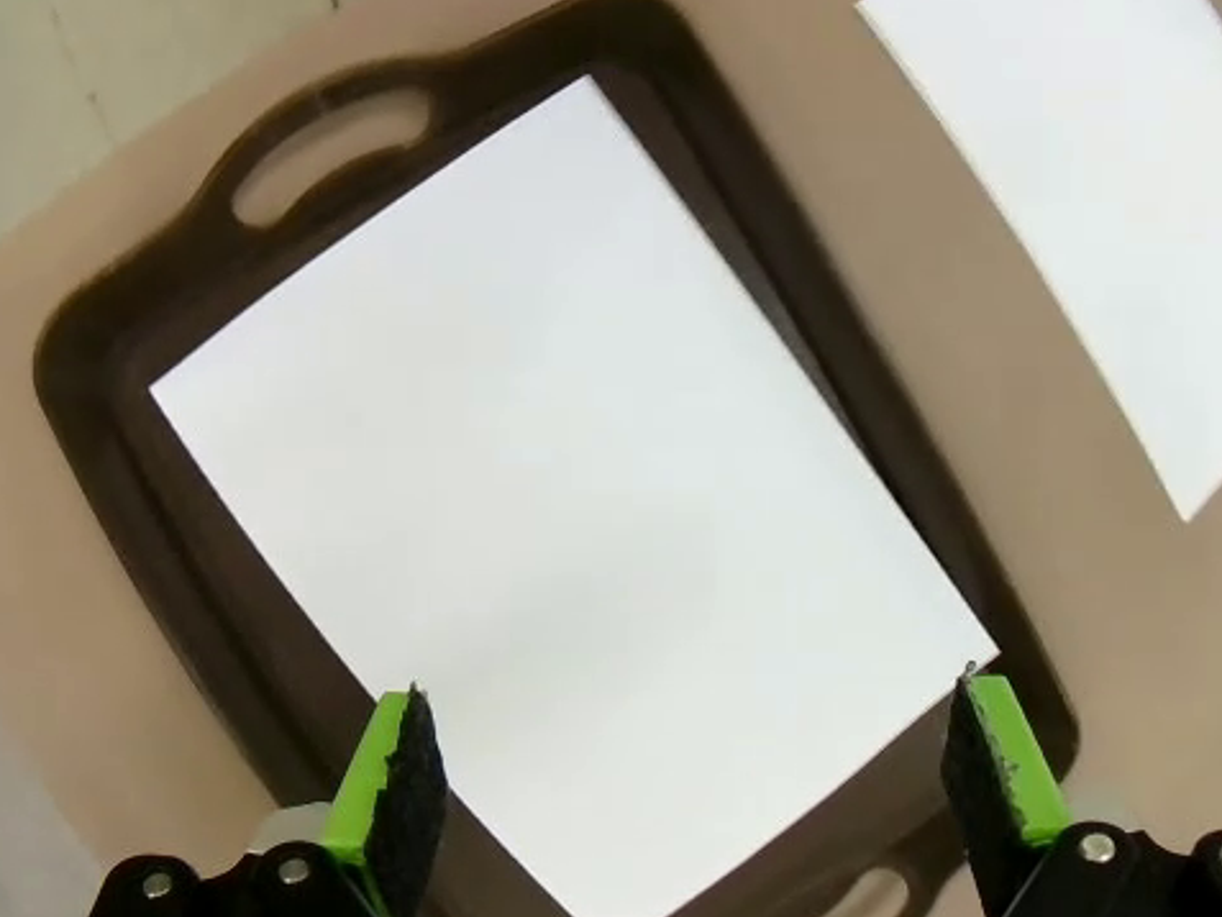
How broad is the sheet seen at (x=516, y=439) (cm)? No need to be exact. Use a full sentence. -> The span of the sheet seen at (x=516, y=439) from edge to edge is 21 centimetres.
